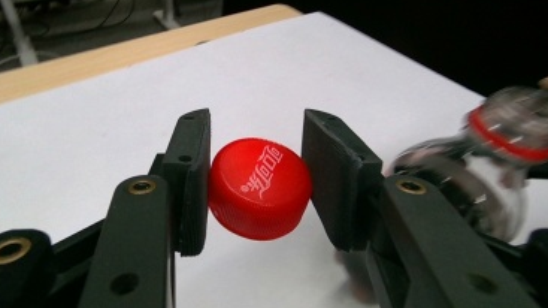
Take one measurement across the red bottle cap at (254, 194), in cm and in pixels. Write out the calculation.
Real size ≈ 3.1 cm
Edge pixels: (238, 233), (277, 142)
Size in pixels = √((277 − 238)² + (233 − 142)²) = 99 px
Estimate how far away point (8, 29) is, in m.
1.621
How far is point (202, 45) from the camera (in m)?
0.491
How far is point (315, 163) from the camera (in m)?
0.098
